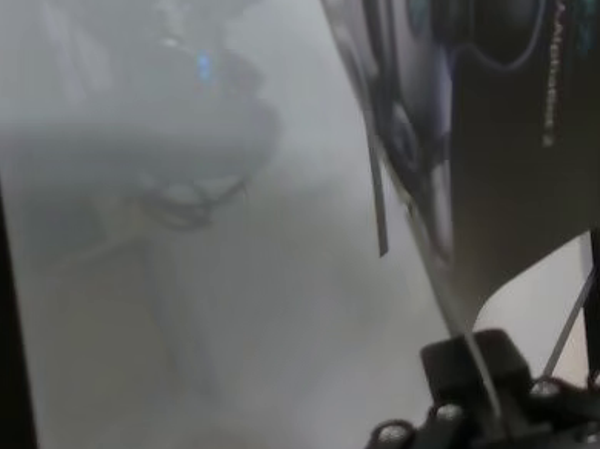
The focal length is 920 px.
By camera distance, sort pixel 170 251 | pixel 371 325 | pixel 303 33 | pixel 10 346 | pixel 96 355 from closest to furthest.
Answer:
pixel 10 346, pixel 96 355, pixel 170 251, pixel 303 33, pixel 371 325

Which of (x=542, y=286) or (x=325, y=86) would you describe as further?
(x=542, y=286)

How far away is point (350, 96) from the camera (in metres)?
0.479

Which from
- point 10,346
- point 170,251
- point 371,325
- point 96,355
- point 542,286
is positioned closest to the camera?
point 10,346

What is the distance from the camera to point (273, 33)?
0.395 meters

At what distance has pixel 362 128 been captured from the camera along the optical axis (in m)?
0.494

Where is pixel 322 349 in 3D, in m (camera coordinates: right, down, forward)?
(0.010, 0.058, 0.431)

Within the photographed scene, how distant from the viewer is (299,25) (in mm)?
423

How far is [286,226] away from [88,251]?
146mm

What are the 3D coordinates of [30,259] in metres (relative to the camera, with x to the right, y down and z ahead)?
(-0.071, 0.009, 0.242)

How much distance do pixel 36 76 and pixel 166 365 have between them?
107 mm

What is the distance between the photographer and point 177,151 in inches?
12.46

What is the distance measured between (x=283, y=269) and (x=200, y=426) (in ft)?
0.308

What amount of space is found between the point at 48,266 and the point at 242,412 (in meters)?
0.127

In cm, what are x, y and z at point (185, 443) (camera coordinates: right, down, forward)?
(-3.8, 7.3, 31.1)

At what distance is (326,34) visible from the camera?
0.452m

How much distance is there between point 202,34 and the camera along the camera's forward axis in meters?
0.336

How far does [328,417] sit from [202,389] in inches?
4.75

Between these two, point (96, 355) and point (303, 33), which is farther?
point (303, 33)

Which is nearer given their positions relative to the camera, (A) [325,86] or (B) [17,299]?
(B) [17,299]

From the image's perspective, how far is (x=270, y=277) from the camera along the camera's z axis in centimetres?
38.2

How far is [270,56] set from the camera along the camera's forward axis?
39.1 cm

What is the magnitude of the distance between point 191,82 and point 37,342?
0.121 metres
